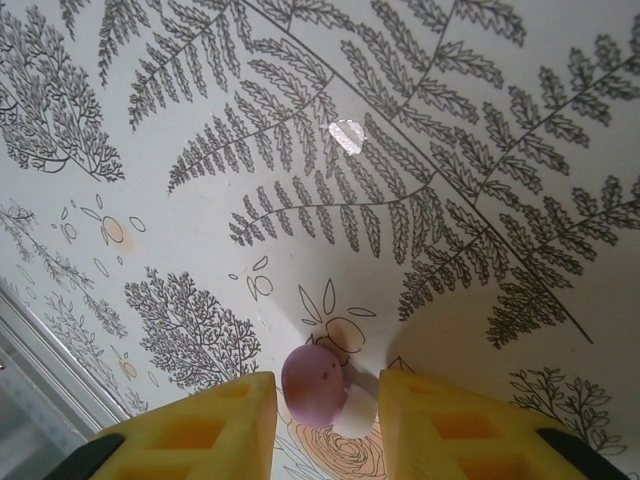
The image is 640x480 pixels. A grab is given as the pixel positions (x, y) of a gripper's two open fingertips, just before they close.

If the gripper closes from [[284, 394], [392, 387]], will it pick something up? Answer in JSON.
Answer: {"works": true}

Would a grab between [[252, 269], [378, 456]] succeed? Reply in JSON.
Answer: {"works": false, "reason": "slips"}

